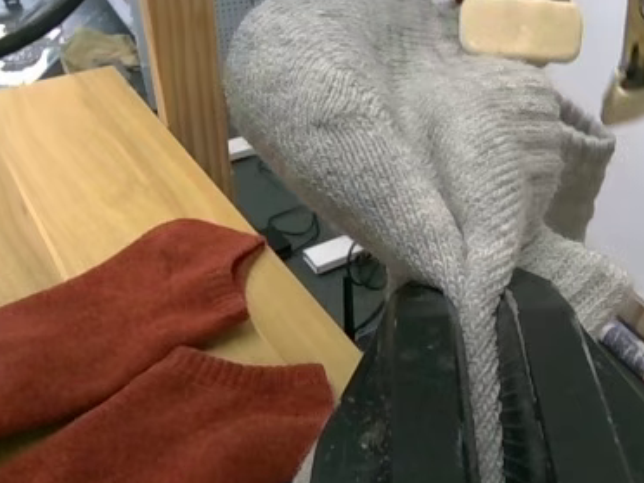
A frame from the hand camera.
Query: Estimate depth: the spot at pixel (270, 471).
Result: 28.6 cm
